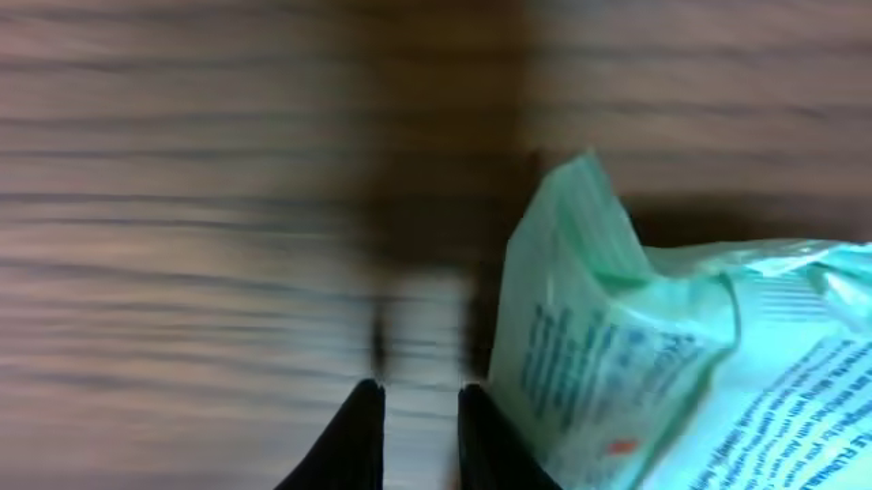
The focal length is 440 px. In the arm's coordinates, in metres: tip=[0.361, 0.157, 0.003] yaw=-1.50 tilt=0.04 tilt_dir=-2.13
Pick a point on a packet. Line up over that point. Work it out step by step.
Packet: at (654, 368)
Going straight down, the gripper lands at: (430, 373)
Gap right in the picture ≈ 0.043 m
Gap up in the picture ≈ 0.014 m
Picture right, in the arm's axes = (cos(yaw), sin(yaw)) = (cos(-1.50), sin(-1.50)) = (0.071, -0.997)
Picture up, in the arm's axes = (-sin(yaw), cos(yaw)) = (0.997, 0.071)
Move = gap right × picture right + gap up × picture up = 0.043 × (0.071, -0.997) + 0.014 × (0.997, 0.071) = (0.017, -0.042) m
Target = tip + move = (0.361, 0.157) + (0.017, -0.042) = (0.378, 0.115) m
Distance to move = √(0.017² + (-0.042)²) = 0.045 m
Lined up before the move (within 0.02 m)? 0.045 ≥ 0.02, so no
